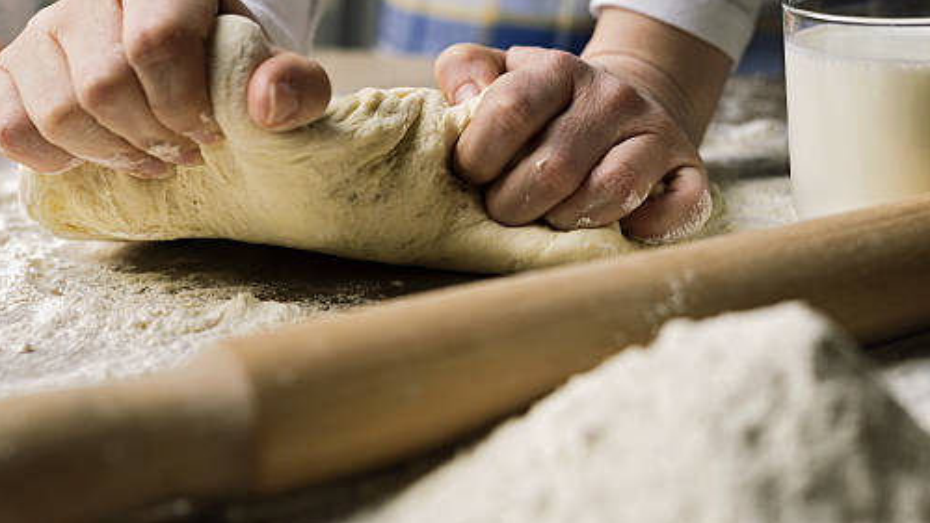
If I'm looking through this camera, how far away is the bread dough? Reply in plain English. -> Around 25 inches.
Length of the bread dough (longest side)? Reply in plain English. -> Estimated 9 inches.
